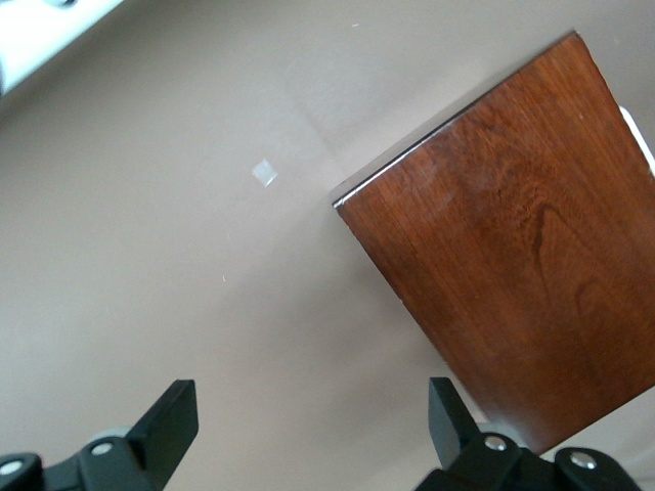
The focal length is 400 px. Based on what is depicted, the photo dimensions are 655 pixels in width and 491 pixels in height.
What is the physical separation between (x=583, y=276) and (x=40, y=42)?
0.708 m

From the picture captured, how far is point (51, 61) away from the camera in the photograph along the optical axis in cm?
52.5

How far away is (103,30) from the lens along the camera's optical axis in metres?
0.519

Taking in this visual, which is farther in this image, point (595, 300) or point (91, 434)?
point (91, 434)

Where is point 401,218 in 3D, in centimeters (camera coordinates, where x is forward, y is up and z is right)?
(36.1, 2.9, 6.4)

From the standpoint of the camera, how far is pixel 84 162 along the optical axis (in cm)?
55.0

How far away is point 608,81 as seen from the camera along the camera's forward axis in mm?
539

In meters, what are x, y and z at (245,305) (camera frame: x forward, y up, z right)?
(0.592, -0.083, -0.128)

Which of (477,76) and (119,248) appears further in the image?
(119,248)

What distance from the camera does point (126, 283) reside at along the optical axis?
0.583 m

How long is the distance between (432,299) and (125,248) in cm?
44.4

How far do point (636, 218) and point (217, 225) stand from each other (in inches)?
19.30

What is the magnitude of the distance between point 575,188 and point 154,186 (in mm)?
513

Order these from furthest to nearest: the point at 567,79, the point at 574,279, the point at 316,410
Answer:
1. the point at 316,410
2. the point at 574,279
3. the point at 567,79

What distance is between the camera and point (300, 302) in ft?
1.944

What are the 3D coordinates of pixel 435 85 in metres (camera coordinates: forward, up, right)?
(0.538, 0.224, 0.143)

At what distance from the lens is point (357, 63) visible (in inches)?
20.90

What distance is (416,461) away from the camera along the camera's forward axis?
64.7cm

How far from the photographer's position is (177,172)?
554mm

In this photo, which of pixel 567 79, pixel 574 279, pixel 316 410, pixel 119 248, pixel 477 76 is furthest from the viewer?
pixel 316 410

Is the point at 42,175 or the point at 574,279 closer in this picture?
the point at 574,279

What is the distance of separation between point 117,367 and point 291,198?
37.6cm

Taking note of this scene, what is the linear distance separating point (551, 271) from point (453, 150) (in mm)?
148
